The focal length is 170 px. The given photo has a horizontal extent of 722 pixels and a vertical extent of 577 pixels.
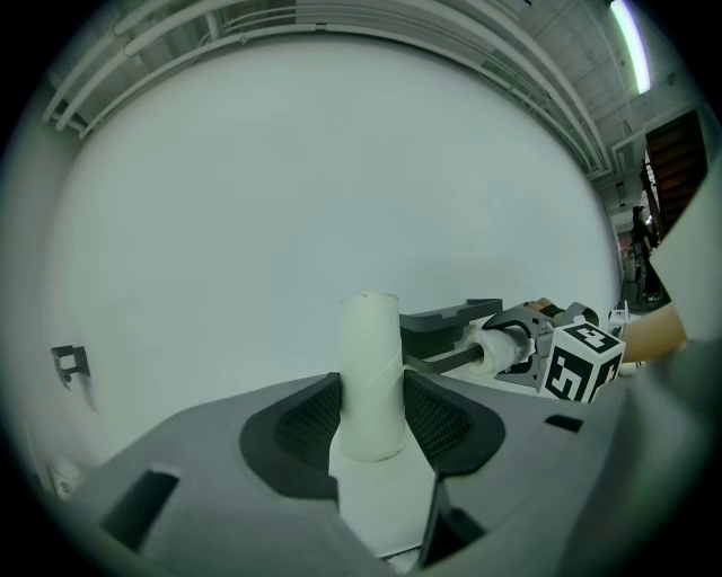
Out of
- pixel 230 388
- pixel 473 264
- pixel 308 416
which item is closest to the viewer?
pixel 308 416

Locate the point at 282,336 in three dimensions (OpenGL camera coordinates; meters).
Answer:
(-0.132, -0.079, -0.254)

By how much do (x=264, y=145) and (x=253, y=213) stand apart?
0.164m

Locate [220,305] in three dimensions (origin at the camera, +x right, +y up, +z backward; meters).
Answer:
(-0.243, -0.031, -0.238)

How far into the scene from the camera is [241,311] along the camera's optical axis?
0.802 feet

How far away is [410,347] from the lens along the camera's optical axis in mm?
277

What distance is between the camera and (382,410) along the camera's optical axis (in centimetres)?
9.8

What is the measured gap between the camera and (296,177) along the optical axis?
269mm

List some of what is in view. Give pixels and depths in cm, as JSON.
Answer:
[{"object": "roll", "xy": [493, 348], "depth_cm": 19.9}]

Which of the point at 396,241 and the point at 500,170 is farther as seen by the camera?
the point at 500,170

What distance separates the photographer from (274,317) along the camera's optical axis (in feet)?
0.833

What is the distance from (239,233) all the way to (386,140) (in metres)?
0.356

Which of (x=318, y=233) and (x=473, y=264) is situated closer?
(x=318, y=233)

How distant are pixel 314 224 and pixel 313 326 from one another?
0.554 ft

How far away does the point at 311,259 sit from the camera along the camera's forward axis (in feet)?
0.882

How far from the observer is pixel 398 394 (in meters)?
0.103

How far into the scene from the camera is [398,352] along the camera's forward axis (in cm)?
10.9

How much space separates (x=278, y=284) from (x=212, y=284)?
4.88 inches
